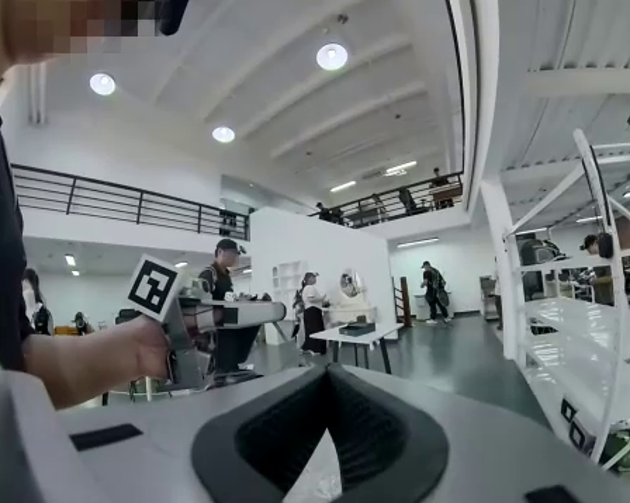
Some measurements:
Operator: I need the depth offset of the point at <311, 97> relative to the point at <141, 343>, please. Report lengths in m. Leave out the unit.
Robot: 4.89
Operator: Which one is deeper in the image, the point at <159, 129> or the point at <258, 148>?
Robot: point at <258, 148>
Operator: What depth does the camera see the point at <473, 274> at, in m? Leave out the unit.
Robot: 4.77
Operator: Is the point at <191, 82> less than 3 metres from the camera? Answer yes or no.
Robot: no
Operator: Could you work out the distance between the point at <159, 129> and the point at <191, 82>, in m? Leave out the unit.
Robot: 1.48
Operator: Is the point at <267, 250> less than 10 metres away from where the picture was taken? Answer yes or no.
Robot: yes
